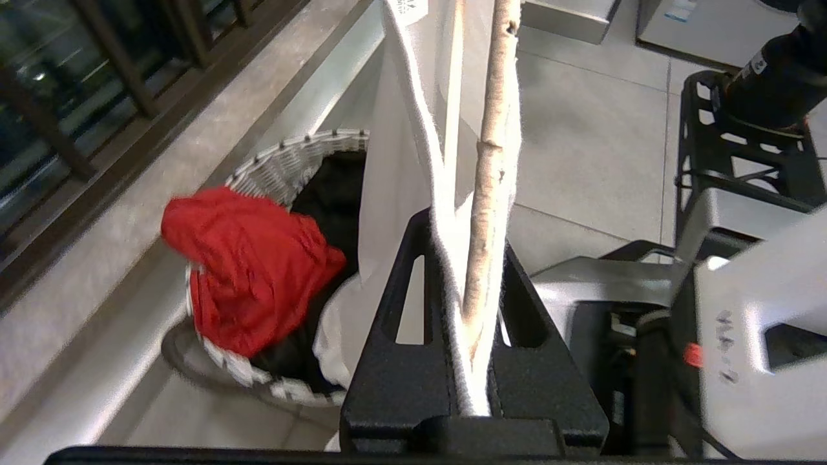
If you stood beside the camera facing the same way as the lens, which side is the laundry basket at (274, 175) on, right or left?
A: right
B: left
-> B
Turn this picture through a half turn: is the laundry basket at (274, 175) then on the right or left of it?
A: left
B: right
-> B
